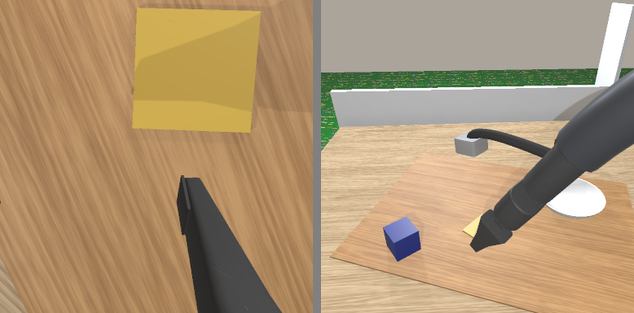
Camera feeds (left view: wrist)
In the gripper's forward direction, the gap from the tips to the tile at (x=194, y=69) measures 0.063 meters.
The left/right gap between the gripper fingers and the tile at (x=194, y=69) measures 0.049 meters right.
